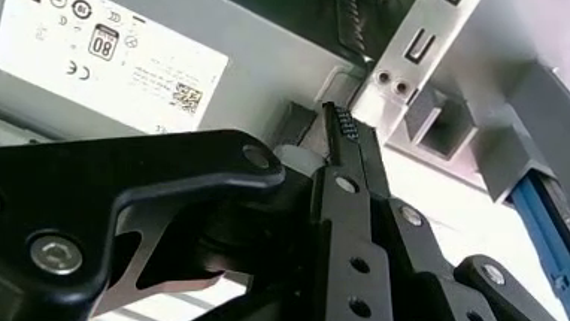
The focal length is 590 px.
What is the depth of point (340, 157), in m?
0.136
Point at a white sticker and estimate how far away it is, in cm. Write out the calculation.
Pixel: (70, 42)
Opposite edges: (3, 10), (206, 105)
Span in the image = sqrt((206 - 3)**2 + (105 - 10)**2) = 224 px
Physical span ~ 7.7 cm
Distance = focal length * physical span / span in the image = 590 * 7.7 / 224 = 20.3 cm
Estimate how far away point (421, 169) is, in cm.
41.2
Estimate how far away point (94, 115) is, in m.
0.223
